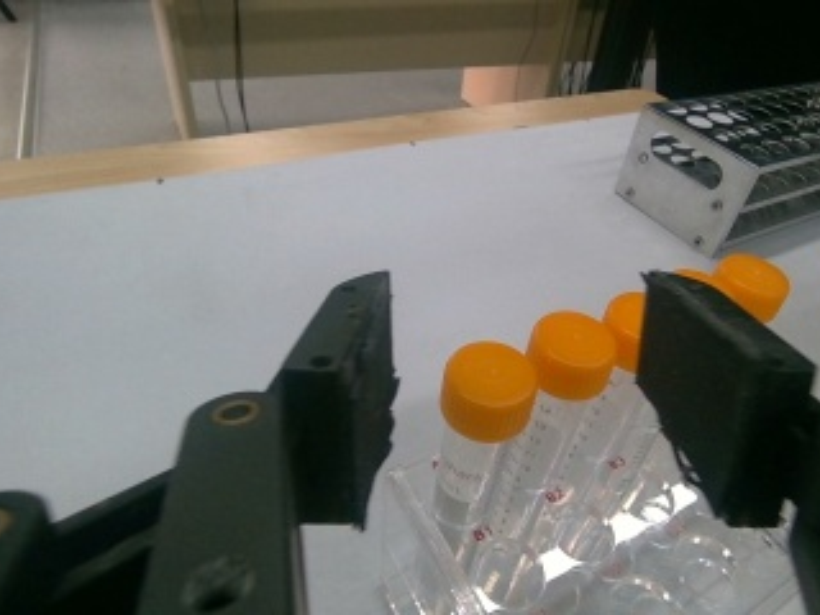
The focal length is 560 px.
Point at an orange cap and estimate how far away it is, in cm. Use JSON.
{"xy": [490, 375], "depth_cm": 12.1}
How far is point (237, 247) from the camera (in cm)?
34.1
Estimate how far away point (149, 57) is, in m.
2.437
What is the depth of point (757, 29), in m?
1.213
